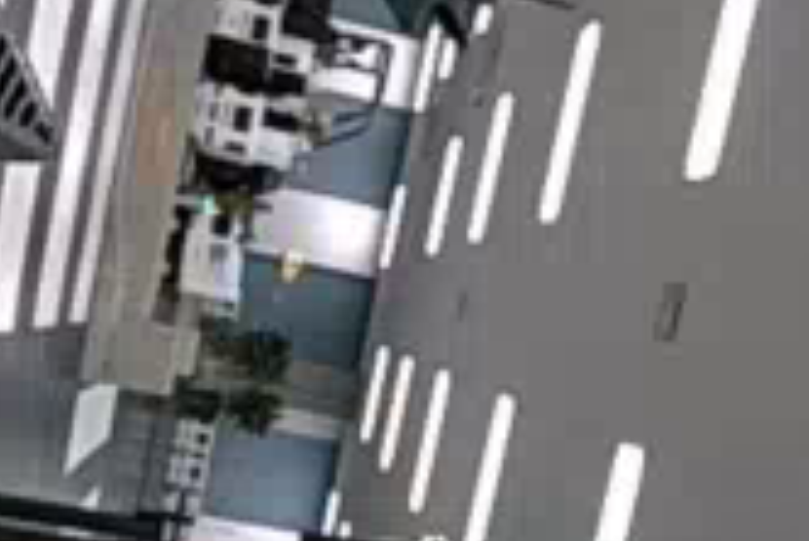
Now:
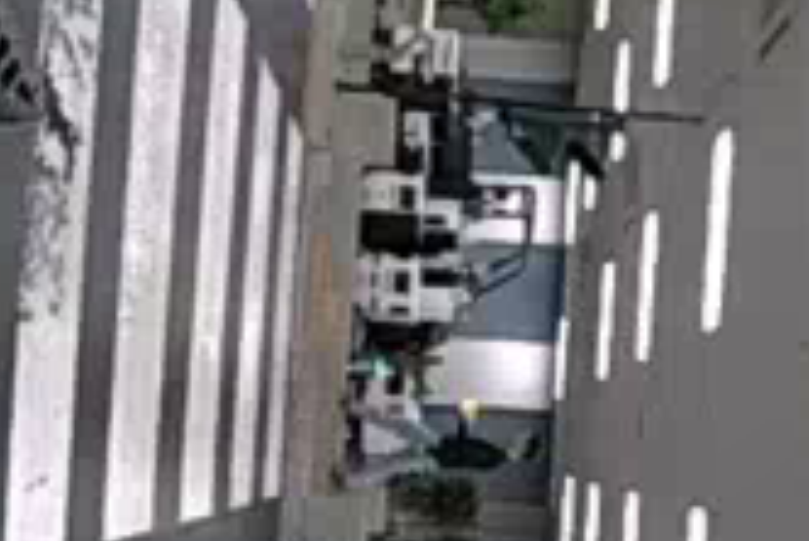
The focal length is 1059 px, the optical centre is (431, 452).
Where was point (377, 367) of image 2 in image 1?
[205, 205]
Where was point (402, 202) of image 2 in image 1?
[253, 32]
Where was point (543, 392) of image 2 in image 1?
[370, 258]
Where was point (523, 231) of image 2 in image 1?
[374, 88]
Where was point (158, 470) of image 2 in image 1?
out of view
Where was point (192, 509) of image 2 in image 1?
out of view
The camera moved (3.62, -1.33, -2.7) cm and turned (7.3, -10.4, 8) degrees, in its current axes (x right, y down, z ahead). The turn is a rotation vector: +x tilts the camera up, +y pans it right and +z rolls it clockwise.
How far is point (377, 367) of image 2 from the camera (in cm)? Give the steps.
In image 1: (205, 205)
Lens distortion: small
Corrected for the turn = (205, 205) rotated by (-7.3, 10.4, -8) degrees = (381, 367)
Shift in x = 381 - 377 = 4 px, too small to triangulate
Estimated depth ~ 941.0 cm
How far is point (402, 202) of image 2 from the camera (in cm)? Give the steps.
In image 1: (253, 32)
Lens distortion: small
Corrected for the turn = (253, 32) rotated by (-7.3, 10.4, -8) degrees = (405, 201)
Shift in x = 405 - 402 = 3 px, too small to triangulate
Estimated depth ~ 920.2 cm
